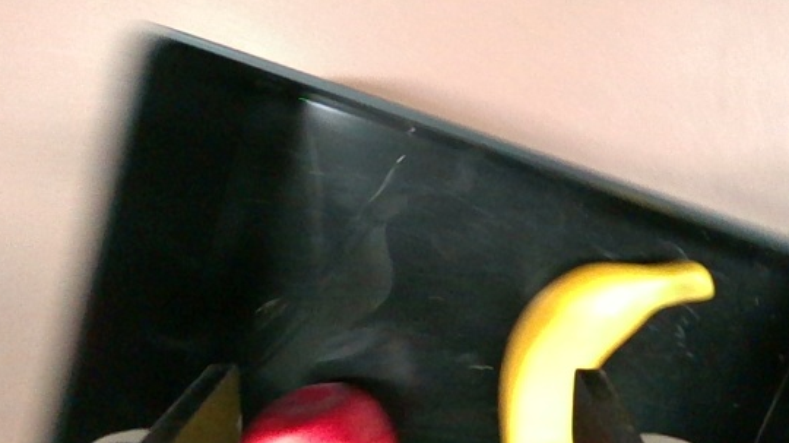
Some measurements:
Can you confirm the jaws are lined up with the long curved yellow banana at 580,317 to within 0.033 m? No.
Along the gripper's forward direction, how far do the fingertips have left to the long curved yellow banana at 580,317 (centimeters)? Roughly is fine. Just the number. 10
